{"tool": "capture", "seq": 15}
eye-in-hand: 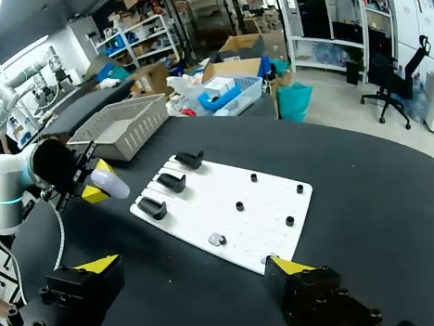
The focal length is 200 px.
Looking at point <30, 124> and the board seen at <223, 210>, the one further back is point <30, 124>.
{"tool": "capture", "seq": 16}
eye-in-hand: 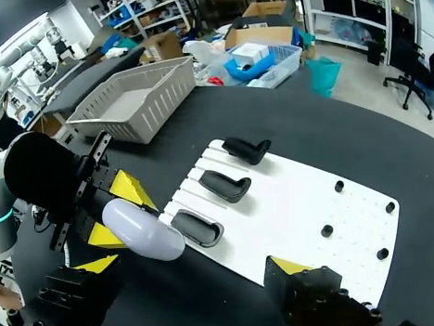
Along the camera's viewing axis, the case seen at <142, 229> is 9.4 cm out.
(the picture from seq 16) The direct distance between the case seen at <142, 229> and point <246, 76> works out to 63.7 cm.
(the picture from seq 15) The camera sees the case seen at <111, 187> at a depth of 21.0 cm.
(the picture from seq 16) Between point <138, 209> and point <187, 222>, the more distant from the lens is point <187, 222>.
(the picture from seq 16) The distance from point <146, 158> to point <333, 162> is 31.6 cm.
